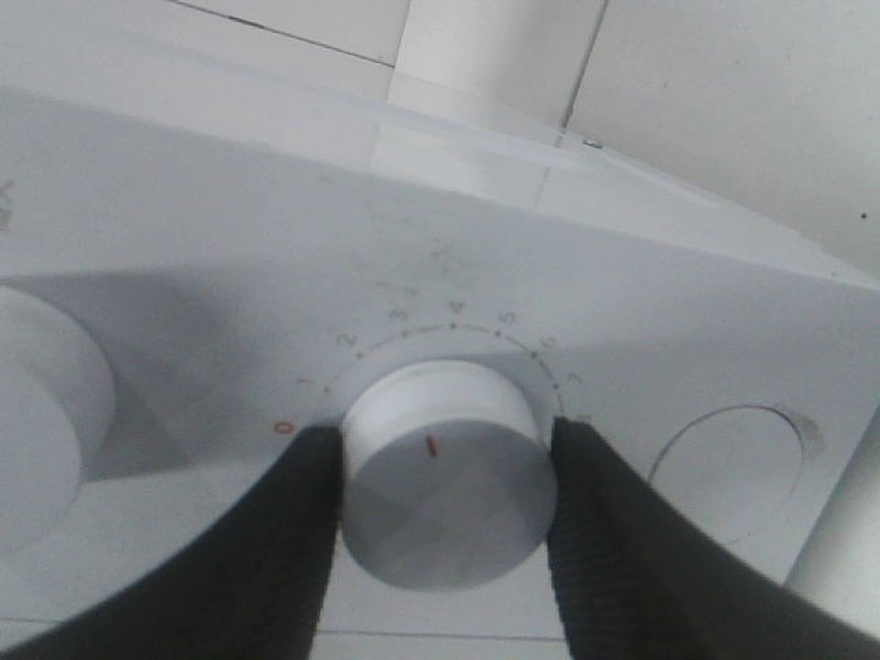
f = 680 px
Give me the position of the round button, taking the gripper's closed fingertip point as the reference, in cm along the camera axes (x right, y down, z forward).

(6.0, 0.5, 2.3)

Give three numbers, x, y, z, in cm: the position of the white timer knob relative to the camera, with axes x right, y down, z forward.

(0.0, 2.8, 10.7)

